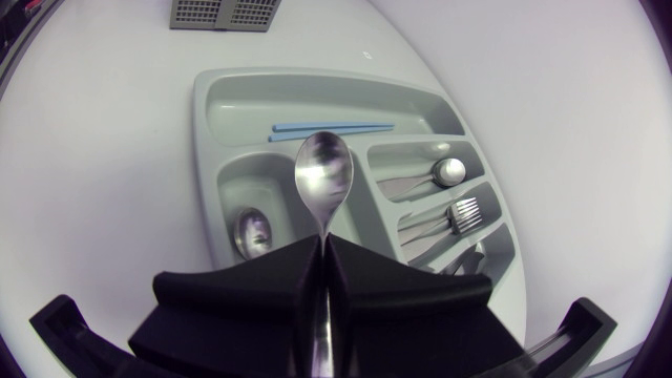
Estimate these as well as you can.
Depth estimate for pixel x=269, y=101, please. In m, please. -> 0.22 m
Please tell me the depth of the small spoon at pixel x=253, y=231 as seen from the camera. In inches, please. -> 6 in
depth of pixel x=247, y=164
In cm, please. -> 16 cm
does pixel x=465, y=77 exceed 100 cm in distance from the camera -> no
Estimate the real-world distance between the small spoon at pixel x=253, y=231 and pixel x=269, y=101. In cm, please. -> 13 cm
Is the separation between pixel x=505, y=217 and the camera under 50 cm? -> yes
